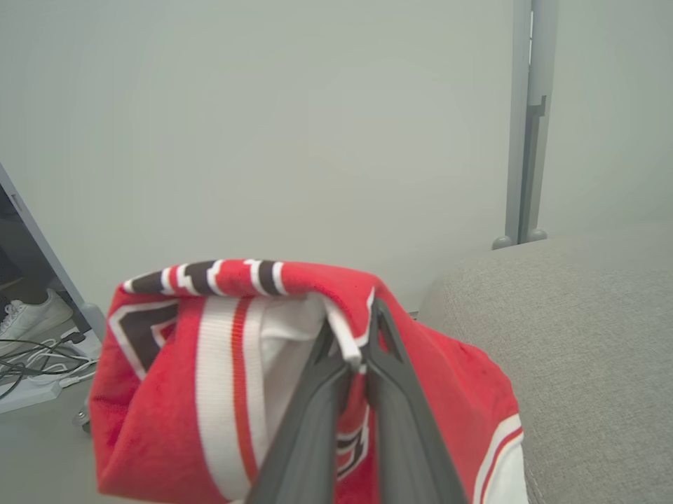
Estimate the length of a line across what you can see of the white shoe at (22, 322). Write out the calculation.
True size ~ 14.1 cm
Edge pixels: (11, 301), (31, 337)
Apparent size = sqrt((31 - 11)**2 + (337 - 301)**2) = 41 px
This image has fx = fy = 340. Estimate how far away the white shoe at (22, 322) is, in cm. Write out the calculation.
Distance from the camera = focal length * true size / apparent size = 340 * 14.1 / 41 = 116.9 cm
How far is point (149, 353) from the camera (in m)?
0.10
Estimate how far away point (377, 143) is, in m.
0.64
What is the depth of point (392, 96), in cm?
60.5
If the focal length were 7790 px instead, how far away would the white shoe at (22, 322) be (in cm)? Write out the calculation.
Distance from the camera = focal length * true size / apparent size = 7790 * 14.1 / 41 = 2679.0 cm
